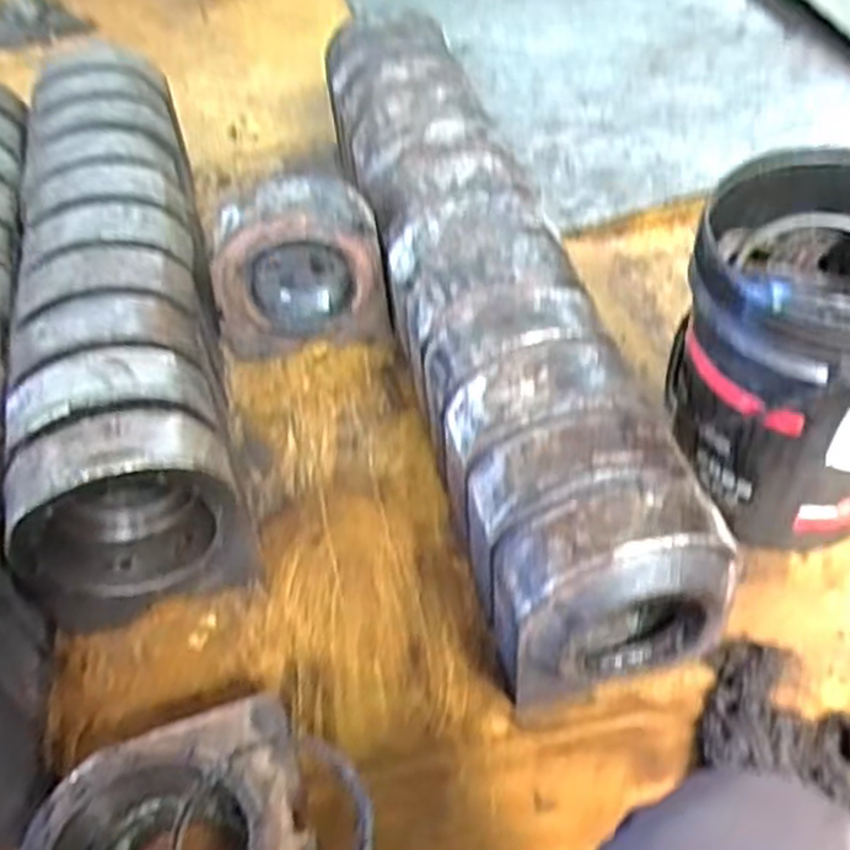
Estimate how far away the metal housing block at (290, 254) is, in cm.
121.7
